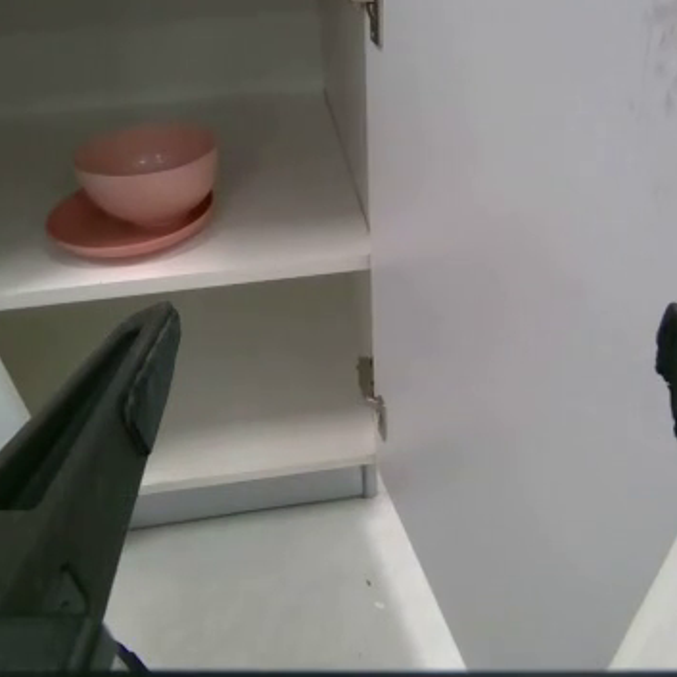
The true width of the pink bowl @ (123, 156) is 124 mm.
The distance between the lens and the pink bowl @ (123, 156) is 661 mm.
